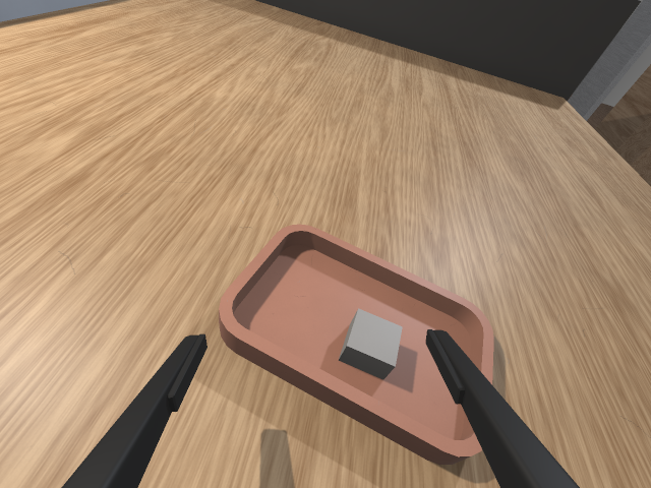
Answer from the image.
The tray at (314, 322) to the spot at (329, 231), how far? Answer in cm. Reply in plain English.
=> From the tray at (314, 322) to the spot at (329, 231) it is 8.7 cm.
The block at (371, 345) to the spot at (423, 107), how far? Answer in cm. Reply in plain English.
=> From the block at (371, 345) to the spot at (423, 107) it is 45.2 cm.
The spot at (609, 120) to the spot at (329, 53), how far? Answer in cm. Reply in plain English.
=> From the spot at (609, 120) to the spot at (329, 53) it is 134.5 cm.
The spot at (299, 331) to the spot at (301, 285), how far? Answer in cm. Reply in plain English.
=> From the spot at (299, 331) to the spot at (301, 285) it is 3.4 cm.
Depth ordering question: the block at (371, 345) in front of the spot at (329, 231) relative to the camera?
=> Yes
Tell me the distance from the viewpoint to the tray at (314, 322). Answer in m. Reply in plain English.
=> The depth of the tray at (314, 322) is 0.197 m.
